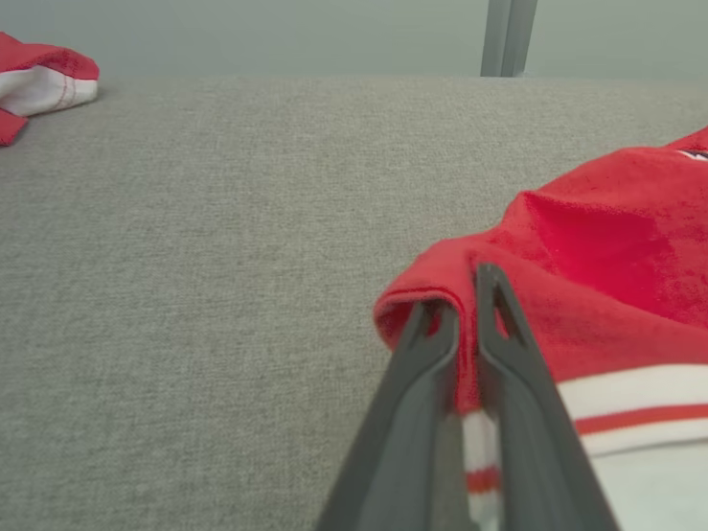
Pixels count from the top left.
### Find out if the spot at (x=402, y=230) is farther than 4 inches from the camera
Yes

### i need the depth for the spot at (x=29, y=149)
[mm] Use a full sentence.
From the lens, the spot at (x=29, y=149) is about 259 millimetres away.

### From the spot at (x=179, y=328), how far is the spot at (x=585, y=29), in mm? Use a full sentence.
A straight line from the spot at (x=179, y=328) to the spot at (x=585, y=29) would be 668 millimetres long.

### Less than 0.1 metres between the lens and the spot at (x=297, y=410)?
No

